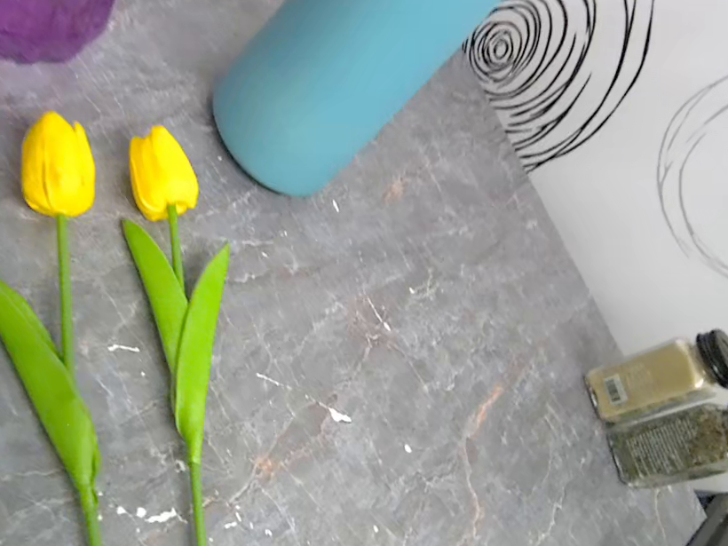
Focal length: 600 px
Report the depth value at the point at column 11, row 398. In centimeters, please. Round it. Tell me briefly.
Approximately 23cm.
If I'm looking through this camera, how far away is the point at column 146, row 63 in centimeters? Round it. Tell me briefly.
Maybe 36cm.
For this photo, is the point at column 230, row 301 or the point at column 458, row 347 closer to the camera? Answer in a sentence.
The point at column 230, row 301 is in front.
